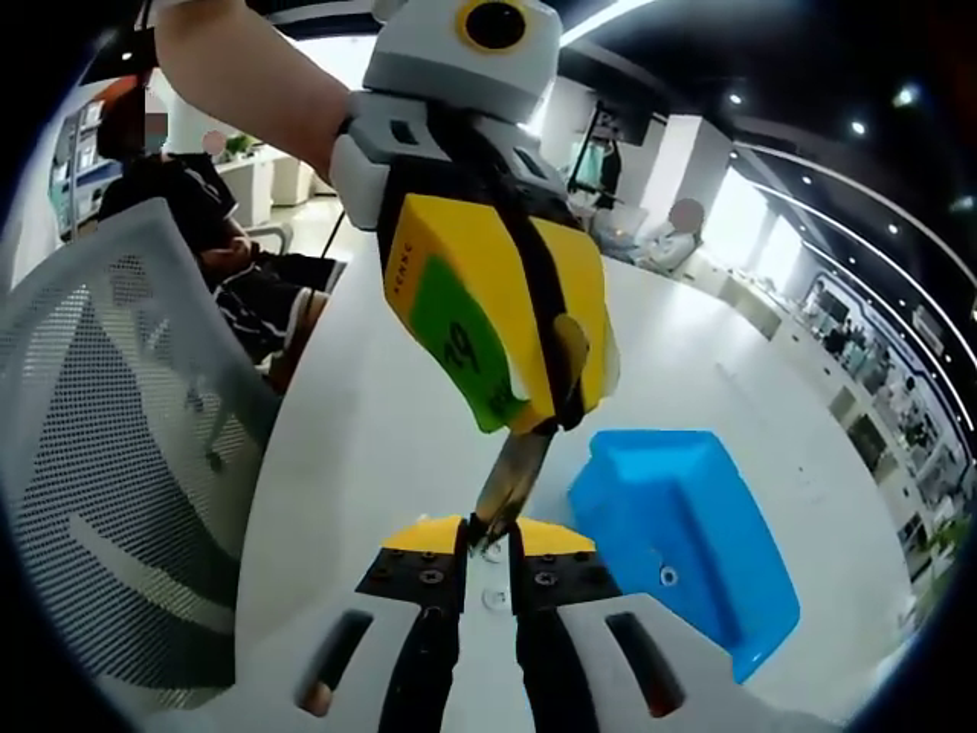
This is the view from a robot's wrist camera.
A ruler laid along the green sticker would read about 3 cm.
